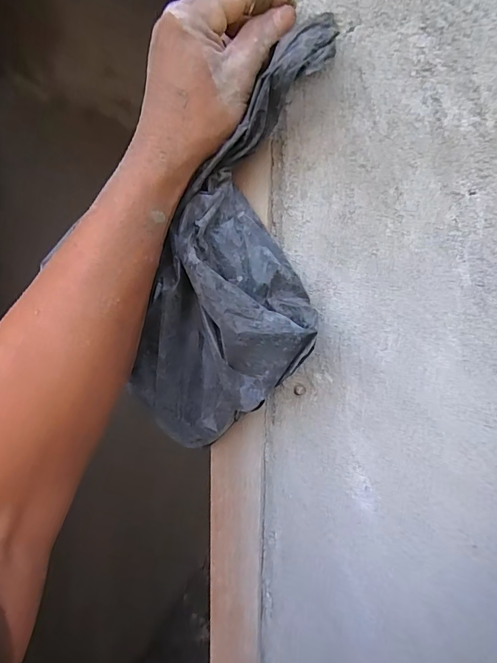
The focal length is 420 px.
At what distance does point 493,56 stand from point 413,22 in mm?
50

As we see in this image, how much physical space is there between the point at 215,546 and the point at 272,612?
68 mm

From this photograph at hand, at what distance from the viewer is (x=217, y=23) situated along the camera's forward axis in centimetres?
23.5

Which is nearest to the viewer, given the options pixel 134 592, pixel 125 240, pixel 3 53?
pixel 125 240

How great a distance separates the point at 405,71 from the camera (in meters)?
0.255

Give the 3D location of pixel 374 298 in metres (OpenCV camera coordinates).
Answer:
(0.083, -0.022, 0.283)

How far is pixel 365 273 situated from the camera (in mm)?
282

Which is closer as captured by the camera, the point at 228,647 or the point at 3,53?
the point at 228,647

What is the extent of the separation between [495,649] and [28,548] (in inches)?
12.00

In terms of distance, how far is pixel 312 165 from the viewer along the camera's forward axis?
281 mm

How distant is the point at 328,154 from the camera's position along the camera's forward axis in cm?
27.7

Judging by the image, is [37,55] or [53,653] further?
[53,653]

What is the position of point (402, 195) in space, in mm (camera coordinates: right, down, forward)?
(96, -86, 267)

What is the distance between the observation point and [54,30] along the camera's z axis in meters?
0.973

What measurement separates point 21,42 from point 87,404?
1.022 metres

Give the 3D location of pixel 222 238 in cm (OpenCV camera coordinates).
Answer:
(-1.7, -6.0, 27.3)

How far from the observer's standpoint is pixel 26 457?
7.53 inches

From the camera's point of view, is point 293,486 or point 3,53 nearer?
point 293,486

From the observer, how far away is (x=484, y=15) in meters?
0.238

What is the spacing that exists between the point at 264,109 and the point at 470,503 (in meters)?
0.281

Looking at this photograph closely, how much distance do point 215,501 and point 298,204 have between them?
24.3cm

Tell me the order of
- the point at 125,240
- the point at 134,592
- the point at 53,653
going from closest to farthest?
the point at 125,240 < the point at 53,653 < the point at 134,592

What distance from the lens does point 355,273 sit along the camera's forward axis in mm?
284
